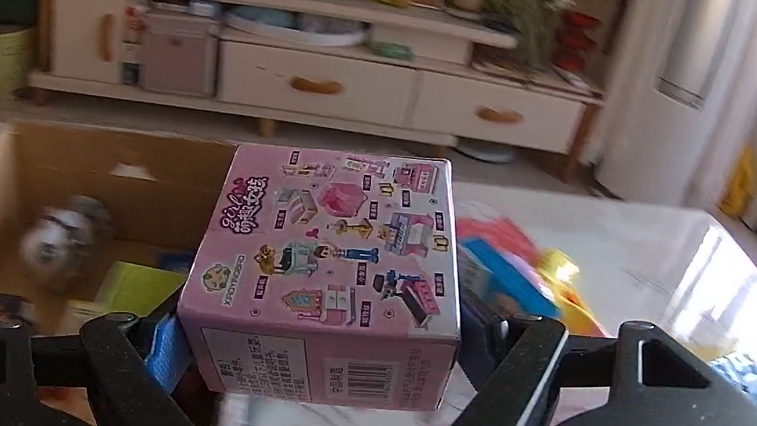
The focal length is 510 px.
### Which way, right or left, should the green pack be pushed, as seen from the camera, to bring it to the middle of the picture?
Right

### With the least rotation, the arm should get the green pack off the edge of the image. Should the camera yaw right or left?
Right

